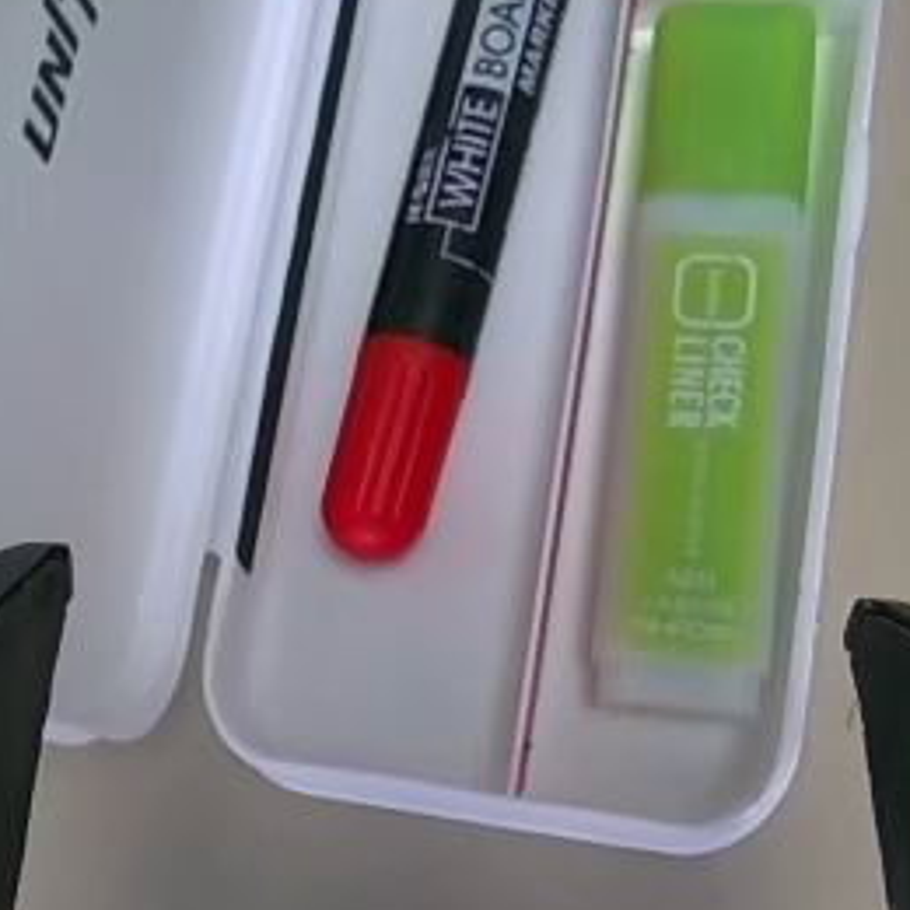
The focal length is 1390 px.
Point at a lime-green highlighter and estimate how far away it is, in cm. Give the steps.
Pixel: (722, 225)
Endpoints: (677, 712), (745, 2)
Size in pixels = √((745 − 677)² + (712 − 2)²) = 713 px
Physical size ≈ 11.3 cm
Distance from the camera = focal length × physical size / size in pixels = 1390 × 11.3 / 713 = 22.0 cm
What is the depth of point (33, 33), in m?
0.180
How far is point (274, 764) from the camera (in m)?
0.206
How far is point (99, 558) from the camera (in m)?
0.195
